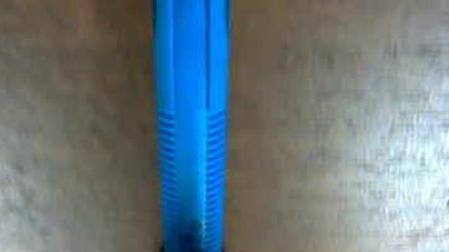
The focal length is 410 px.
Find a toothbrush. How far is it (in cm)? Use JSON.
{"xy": [192, 23], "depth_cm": 5.7}
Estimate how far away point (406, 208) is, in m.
0.087
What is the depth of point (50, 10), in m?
0.062
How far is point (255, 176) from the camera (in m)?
0.081
